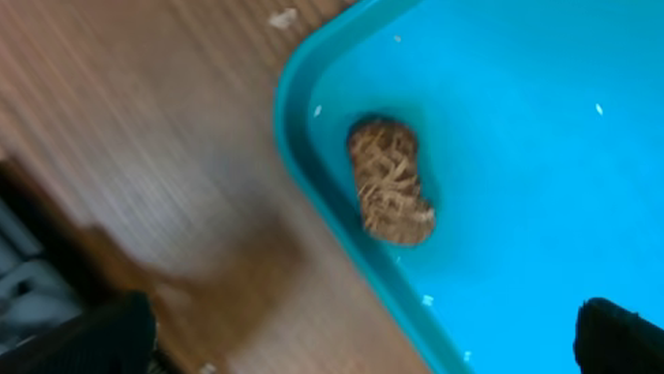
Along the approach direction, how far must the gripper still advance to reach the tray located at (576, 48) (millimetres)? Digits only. 156
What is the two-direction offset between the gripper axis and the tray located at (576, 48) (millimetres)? right by 107, then up by 24
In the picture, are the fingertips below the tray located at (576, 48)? yes
